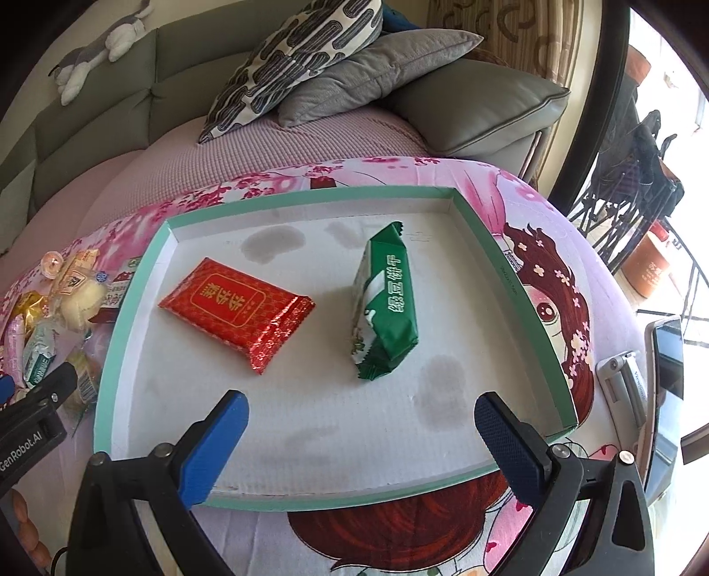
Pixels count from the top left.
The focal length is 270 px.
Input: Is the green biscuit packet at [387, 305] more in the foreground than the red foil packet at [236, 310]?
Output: yes
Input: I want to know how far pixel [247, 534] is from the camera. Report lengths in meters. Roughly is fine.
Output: about 0.10 metres
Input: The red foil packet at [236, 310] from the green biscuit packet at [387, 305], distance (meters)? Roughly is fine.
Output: about 0.10 metres
